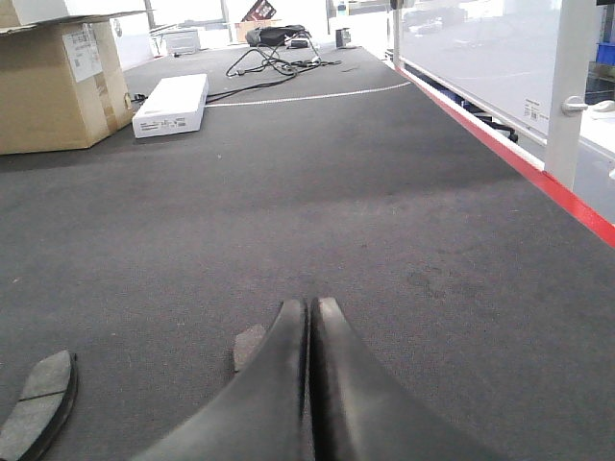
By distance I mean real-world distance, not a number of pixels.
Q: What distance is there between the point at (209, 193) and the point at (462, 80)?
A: 0.658 meters
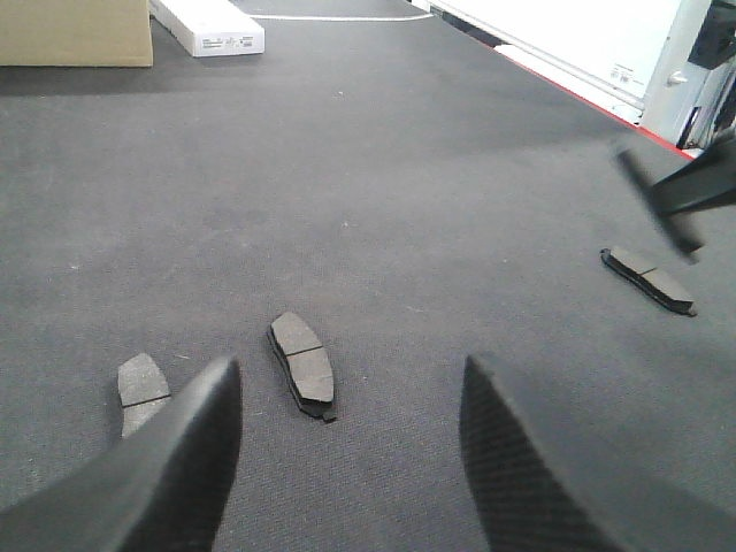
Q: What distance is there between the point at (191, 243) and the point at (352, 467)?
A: 0.294 meters
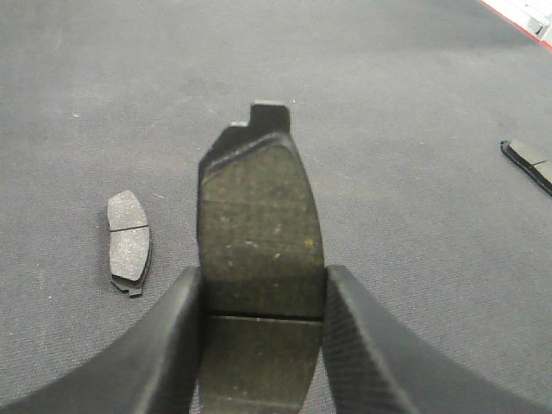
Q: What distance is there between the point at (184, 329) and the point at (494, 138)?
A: 0.619 meters
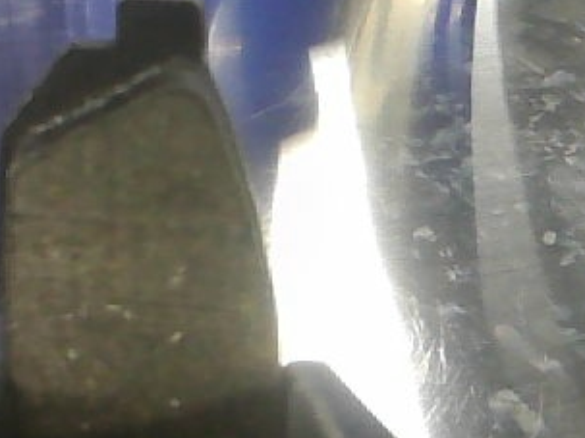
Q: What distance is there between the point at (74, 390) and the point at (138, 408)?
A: 0.007 meters
